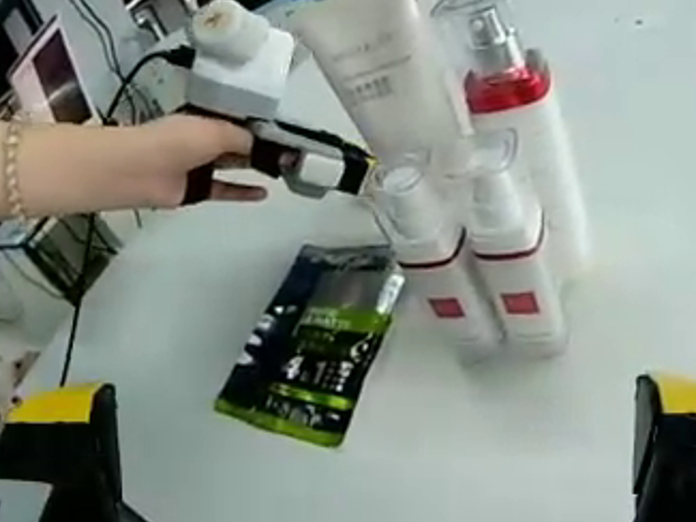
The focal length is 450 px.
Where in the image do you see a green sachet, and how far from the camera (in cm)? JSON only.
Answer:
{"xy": [318, 341], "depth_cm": 30.2}

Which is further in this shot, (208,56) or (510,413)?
(208,56)

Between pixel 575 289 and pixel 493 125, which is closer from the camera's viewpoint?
pixel 493 125

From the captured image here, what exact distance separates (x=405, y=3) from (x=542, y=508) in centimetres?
22.5

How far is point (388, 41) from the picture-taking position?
179mm

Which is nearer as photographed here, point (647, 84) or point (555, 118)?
point (555, 118)

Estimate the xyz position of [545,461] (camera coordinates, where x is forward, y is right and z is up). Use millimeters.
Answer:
(177, 86, -94)

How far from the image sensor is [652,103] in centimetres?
30.0

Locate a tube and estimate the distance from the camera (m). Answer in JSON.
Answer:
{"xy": [377, 69], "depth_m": 0.189}

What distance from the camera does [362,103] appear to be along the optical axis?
20.3cm

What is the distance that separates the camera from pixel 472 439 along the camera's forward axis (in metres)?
0.20

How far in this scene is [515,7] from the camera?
2.047ft

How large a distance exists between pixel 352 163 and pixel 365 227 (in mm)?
74

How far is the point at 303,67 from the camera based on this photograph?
0.95m

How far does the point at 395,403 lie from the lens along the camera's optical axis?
0.796ft

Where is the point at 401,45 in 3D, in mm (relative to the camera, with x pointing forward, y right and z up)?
(178, 23, 92)

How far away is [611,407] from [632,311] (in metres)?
0.06

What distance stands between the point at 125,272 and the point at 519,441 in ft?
1.78

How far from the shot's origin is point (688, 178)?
23.2 centimetres
